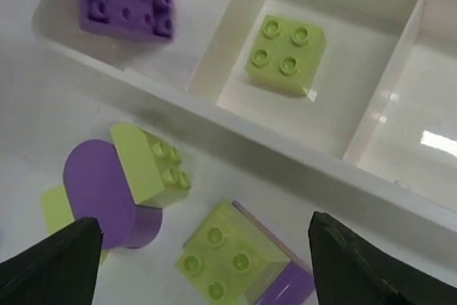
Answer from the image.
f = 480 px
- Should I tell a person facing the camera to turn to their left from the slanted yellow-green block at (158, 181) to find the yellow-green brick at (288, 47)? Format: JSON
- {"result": "yes"}
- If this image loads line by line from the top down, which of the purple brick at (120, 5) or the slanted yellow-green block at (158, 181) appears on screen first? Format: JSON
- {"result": "the purple brick"}
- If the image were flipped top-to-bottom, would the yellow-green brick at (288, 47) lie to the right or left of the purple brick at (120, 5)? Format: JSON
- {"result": "right"}
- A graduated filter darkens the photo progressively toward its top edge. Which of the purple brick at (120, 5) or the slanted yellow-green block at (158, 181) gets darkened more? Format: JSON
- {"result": "the purple brick"}
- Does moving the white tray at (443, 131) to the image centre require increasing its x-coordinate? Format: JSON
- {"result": "no"}
